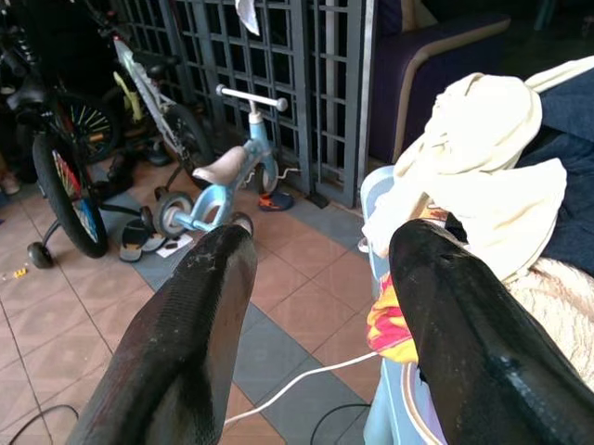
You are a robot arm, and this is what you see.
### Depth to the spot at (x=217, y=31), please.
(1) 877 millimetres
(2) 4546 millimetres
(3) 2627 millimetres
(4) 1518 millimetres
4

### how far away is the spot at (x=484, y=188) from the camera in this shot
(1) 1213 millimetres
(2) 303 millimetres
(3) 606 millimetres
2

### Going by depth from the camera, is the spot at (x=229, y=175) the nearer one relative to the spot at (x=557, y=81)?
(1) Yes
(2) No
2

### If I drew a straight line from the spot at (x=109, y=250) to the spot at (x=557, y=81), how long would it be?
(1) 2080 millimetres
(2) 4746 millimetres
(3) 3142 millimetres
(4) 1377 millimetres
4

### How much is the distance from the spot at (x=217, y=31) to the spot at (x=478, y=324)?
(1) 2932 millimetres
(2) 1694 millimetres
2

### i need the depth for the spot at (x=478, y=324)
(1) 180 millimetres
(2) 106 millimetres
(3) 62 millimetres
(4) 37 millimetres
3

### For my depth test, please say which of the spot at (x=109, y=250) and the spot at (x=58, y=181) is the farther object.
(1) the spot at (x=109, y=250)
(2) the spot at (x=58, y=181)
1

